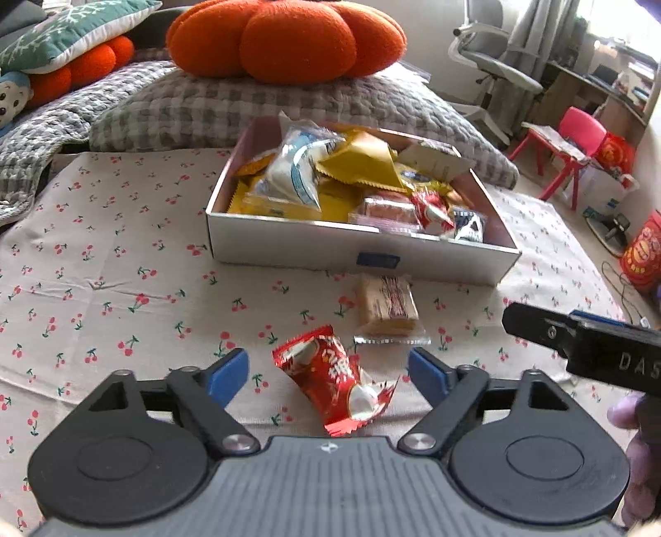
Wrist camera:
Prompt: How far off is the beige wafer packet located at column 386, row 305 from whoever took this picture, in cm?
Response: approximately 20 cm

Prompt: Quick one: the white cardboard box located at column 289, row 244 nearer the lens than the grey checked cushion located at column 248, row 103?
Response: yes

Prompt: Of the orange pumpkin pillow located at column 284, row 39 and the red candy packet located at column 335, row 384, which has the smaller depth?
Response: the red candy packet

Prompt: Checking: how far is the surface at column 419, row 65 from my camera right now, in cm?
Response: approximately 175 cm

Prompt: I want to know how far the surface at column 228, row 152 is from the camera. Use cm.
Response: approximately 34 cm

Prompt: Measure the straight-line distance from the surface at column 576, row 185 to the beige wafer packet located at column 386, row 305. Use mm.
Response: approximately 1577 mm

